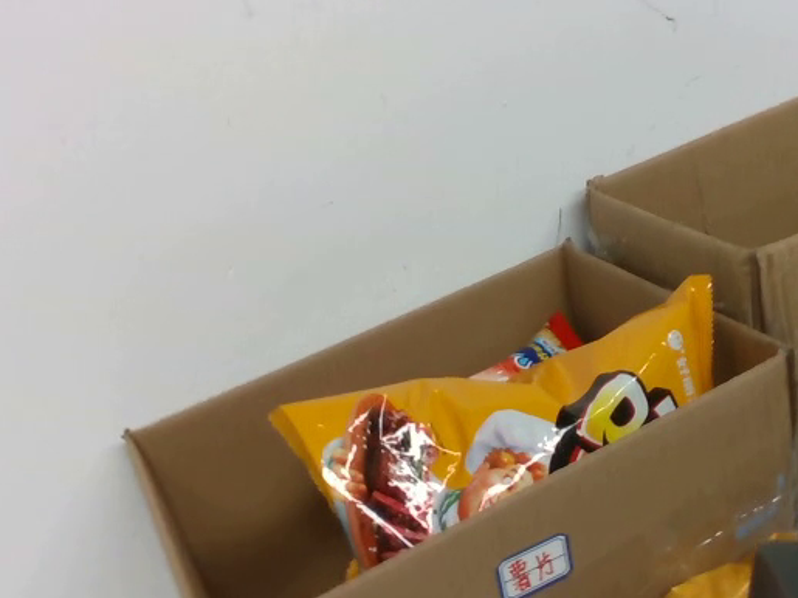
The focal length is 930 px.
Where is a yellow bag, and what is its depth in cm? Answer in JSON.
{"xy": [414, 456], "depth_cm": 44.2}
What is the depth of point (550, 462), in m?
0.445
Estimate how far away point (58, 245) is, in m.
0.504
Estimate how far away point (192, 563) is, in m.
0.553
